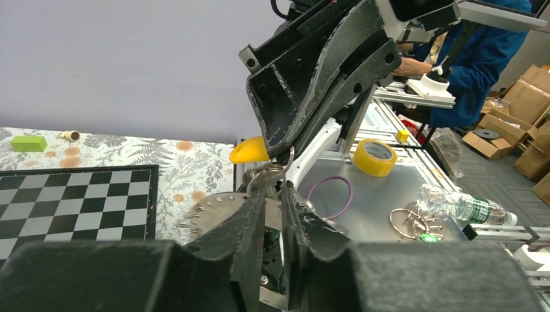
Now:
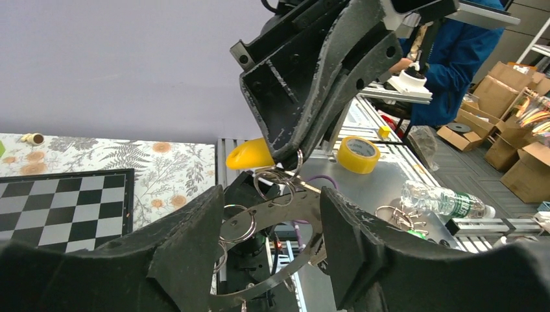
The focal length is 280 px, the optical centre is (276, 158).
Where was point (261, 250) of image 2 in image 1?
[274, 245]
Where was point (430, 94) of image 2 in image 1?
[454, 98]
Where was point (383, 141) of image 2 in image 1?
[401, 145]
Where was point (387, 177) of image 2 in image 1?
[404, 180]
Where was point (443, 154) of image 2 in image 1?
[469, 161]
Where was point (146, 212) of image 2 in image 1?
[168, 206]
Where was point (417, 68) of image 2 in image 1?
[440, 72]
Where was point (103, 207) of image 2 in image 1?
[130, 199]
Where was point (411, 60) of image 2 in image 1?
[430, 64]
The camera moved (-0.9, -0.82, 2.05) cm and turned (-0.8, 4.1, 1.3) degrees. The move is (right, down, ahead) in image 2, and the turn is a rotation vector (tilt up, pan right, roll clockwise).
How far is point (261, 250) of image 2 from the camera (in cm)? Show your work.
Match in image 1: (274, 245)
Lens distortion: small
With the camera's turn undone = (274, 245) rotated by (0.8, -4.1, -1.3) degrees = (256, 241)
Shift in y = 241 − 250 = -9 px, too small to triangulate
Depth by eye ≈ 47.4 cm
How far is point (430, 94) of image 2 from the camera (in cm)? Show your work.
Match in image 1: (454, 98)
Lens distortion: small
With the camera's turn undone = (454, 98) rotated by (0.8, -4.1, -1.3) degrees = (426, 93)
Shift in x = 426 − 430 = -4 px, too small to triangulate
Depth by eye ≈ 122.3 cm
